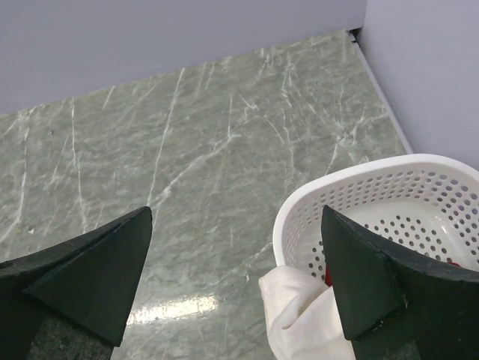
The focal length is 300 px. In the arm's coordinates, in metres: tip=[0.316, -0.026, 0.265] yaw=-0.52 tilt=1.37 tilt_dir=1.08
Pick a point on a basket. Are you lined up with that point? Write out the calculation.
Basket: pixel (416, 200)
Going straight down, the gripper lands at: (272, 276)
Offset right in the picture ~ 0.183 m
Offset up in the picture ~ 0.101 m
Picture right, in the arm's axes = (cos(yaw), sin(yaw)) = (cos(-0.52), sin(-0.52)) = (0.868, -0.497)
Picture up, in the arm's axes = (-sin(yaw), cos(yaw)) = (0.497, 0.868)
Move = offset right * picture right + offset up * picture up = 0.183 * (0.868, -0.497) + 0.101 * (0.497, 0.868) = (0.209, -0.003) m
Goal = tip + move = (0.316, -0.026) + (0.209, -0.003) = (0.525, -0.029) m
Length of the move = sqrt(0.209**2 + (-0.003)**2) = 0.209 m
Lined up (within 0.02 m)? 0.209 >= 0.02, so no
